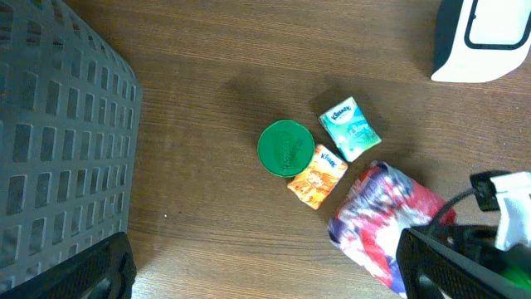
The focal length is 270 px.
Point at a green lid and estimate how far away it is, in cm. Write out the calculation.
Pixel: (286, 145)
Endpoints: (270, 171), (301, 125)
Span in the image = sqrt((301 - 270)**2 + (171 - 125)**2) = 55 px
Actual span ~ 6.3 cm
Distance = focal length * actual span / span in the image = 270 * 6.3 / 55 = 30.9 cm
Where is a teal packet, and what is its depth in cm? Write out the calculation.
Pixel: (343, 121)
Endpoints: (334, 107), (363, 150)
Span in the image = sqrt((363 - 334)**2 + (150 - 107)**2) = 52 px
Actual span ~ 7.0 cm
Distance = focal length * actual span / span in the image = 270 * 7.0 / 52 = 36.3 cm
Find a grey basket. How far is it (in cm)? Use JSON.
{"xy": [70, 90], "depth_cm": 23.9}
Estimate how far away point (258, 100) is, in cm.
39.6
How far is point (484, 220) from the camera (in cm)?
38.1
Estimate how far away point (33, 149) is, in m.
0.205
